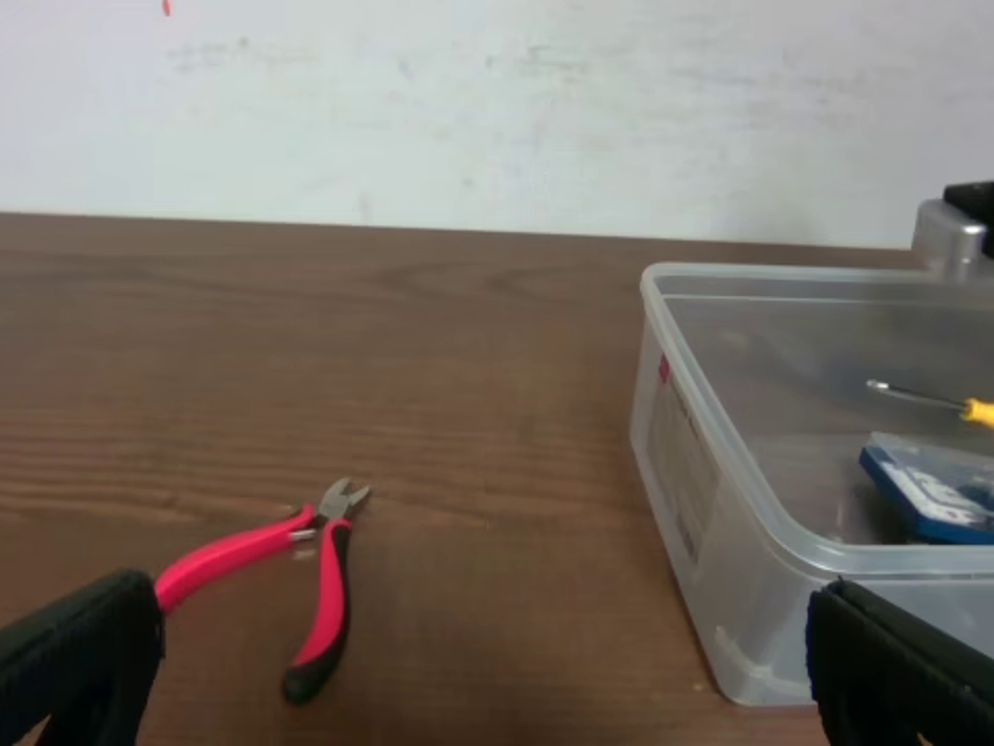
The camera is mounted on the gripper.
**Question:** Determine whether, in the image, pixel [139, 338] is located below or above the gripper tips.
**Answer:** above

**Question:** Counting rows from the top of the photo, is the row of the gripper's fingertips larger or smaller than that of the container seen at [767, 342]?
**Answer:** larger

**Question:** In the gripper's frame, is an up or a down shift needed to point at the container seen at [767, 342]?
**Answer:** down

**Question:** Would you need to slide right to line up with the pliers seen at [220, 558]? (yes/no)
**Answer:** no

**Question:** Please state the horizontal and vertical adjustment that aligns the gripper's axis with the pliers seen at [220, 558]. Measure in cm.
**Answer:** left 11.3 cm, down 12.1 cm

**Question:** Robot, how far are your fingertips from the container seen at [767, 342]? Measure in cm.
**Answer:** 30.1 cm

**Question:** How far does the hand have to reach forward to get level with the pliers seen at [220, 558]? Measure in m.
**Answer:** 0.148 m

